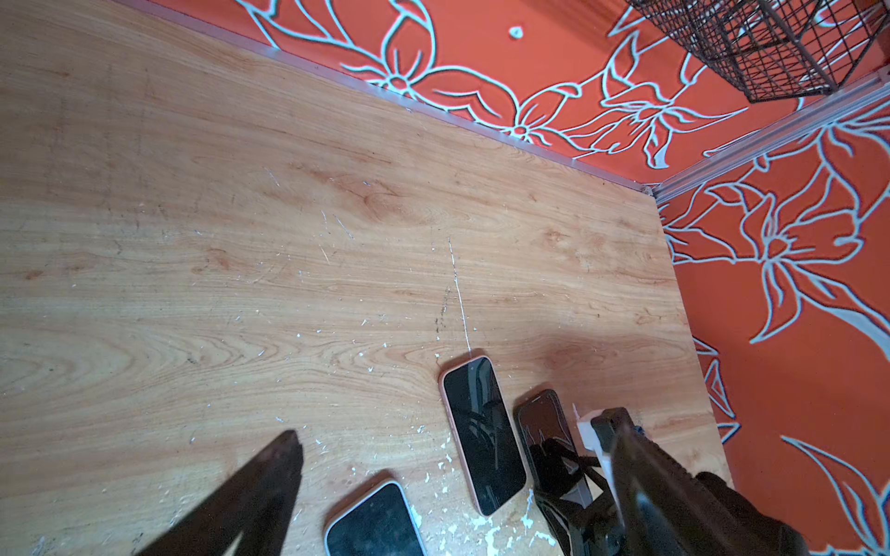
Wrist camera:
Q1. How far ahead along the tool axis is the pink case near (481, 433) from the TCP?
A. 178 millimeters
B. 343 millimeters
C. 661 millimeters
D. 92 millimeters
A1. A.

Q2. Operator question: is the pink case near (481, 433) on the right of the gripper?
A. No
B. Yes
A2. B.

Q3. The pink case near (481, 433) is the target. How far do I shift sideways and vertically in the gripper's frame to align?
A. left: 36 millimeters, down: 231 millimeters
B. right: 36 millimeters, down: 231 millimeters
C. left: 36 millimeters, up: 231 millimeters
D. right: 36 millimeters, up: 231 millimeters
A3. B.

